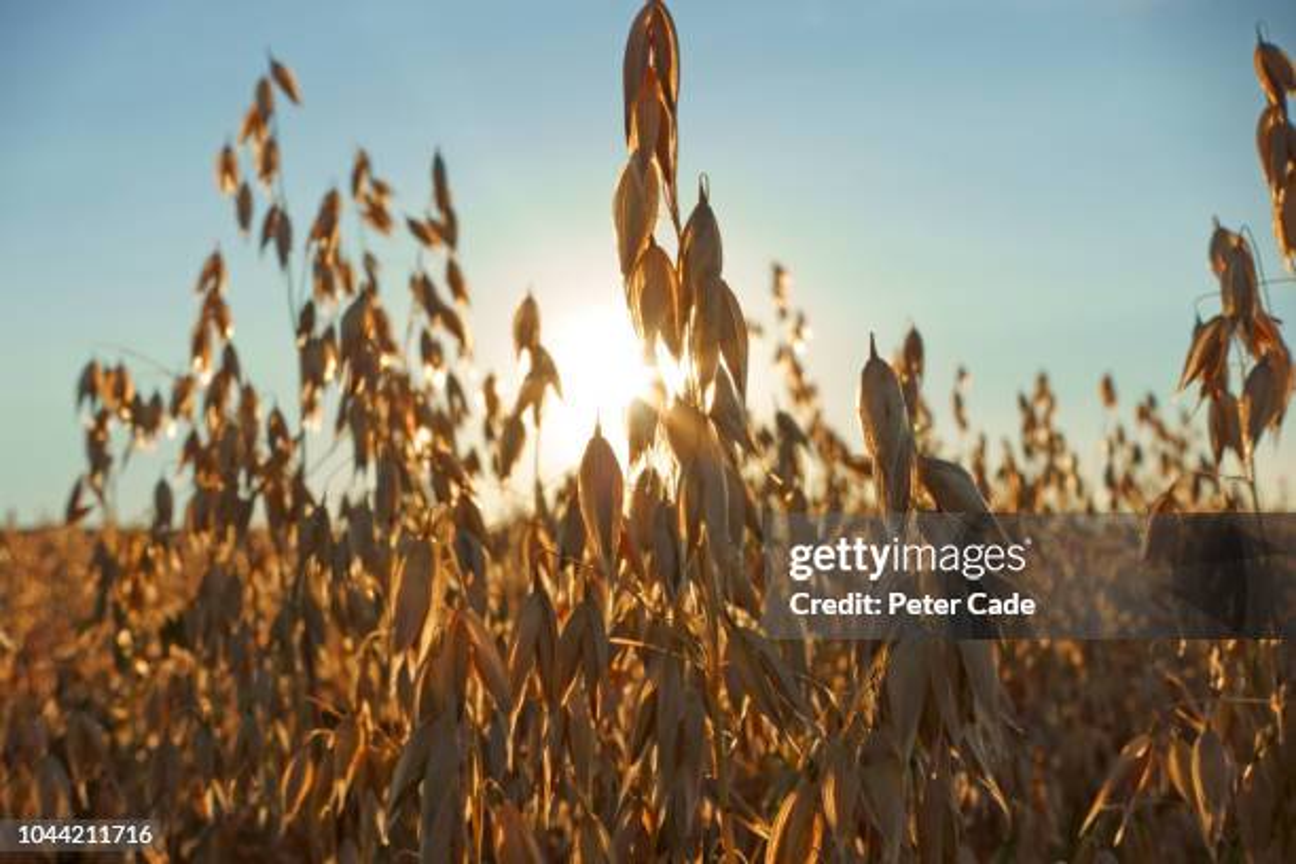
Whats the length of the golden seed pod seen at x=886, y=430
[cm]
2 centimetres.
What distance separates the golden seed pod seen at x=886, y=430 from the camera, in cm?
23 centimetres.
